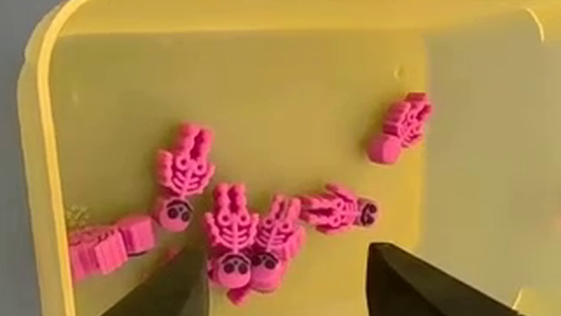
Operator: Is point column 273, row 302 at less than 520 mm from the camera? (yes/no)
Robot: Yes.
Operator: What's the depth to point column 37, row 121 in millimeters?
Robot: 104
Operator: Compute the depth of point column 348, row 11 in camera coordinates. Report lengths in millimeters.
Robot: 178
